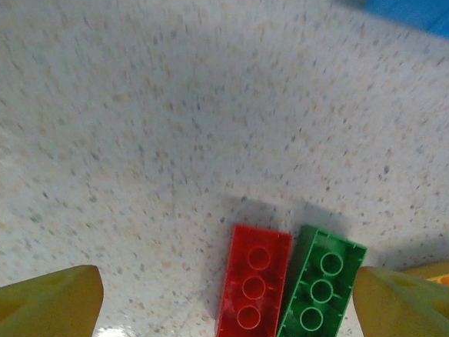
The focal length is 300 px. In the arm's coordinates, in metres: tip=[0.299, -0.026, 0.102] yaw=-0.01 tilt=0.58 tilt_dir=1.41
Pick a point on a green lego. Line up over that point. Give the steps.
Green lego: at (327, 261)
Where the gripper would land: (212, 243)
Offset right in the image ≈ 0.066 m
Offset up in the image ≈ -0.009 m
Image right, in the arm's axes = (cos(yaw), sin(yaw)) = (cos(-0.01), sin(-0.01)) = (1.000, -0.010)
Image up, in the arm's axes = (-sin(yaw), cos(yaw)) = (0.010, 1.000)
Move = offset right × image right + offset up × image up = 0.066 × (1.000, -0.010) + (-0.009) × (0.010, 1.000) = (0.066, -0.010) m
Target = tip + move = (0.299, -0.026) + (0.066, -0.010) = (0.365, -0.036) m
Length of the move = √(0.066² + (-0.010)²) = 0.067 m
Lined up to begin with (within 0.02 m)? 0.067 ≥ 0.02, so no
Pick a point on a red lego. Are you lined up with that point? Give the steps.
Red lego: at (261, 251)
Where the gripper would land: (212, 243)
Offset right in the image ≈ 0.026 m
Offset up in the image ≈ -0.004 m
Image right, in the arm's axes = (cos(yaw), sin(yaw)) = (cos(-0.01), sin(-0.01)) = (1.000, -0.010)
Image up, in the arm's axes = (-sin(yaw), cos(yaw)) = (0.010, 1.000)
Move = offset right × image right + offset up × image up = 0.026 × (1.000, -0.010) + (-0.004) × (0.010, 1.000) = (0.026, -0.004) m
Target = tip + move = (0.299, -0.026) + (0.026, -0.004) = (0.325, -0.030) m
Length of the move = √(0.026² + (-0.004)²) = 0.026 m
Lined up (within 0.02 m)? 0.026 ≥ 0.02, so no
